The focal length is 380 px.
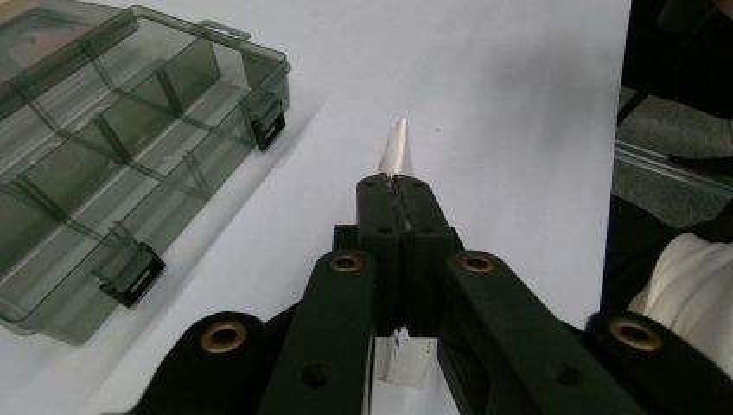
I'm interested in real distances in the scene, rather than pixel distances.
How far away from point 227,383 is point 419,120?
0.812 feet

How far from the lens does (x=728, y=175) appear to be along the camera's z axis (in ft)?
3.813

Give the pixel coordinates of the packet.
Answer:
[398,154]

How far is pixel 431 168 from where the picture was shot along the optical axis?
0.821 feet

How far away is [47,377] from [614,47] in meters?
0.469

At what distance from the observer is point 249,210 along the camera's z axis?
0.224 m

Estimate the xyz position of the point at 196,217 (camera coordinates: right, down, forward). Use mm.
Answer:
(-100, 5, 220)

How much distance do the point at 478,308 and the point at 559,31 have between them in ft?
1.243

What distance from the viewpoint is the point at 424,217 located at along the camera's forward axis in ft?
0.295

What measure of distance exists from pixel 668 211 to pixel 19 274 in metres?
1.393

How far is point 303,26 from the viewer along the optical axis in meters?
0.335

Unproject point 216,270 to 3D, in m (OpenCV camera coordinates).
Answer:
(-0.081, 0.034, 0.202)

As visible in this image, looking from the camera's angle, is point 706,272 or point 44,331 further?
point 706,272

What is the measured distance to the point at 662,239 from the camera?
31.1 cm

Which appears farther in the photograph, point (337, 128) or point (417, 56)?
point (417, 56)

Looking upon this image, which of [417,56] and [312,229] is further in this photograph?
[417,56]

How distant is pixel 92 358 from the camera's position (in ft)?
0.571

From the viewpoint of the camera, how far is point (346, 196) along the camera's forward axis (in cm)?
23.4
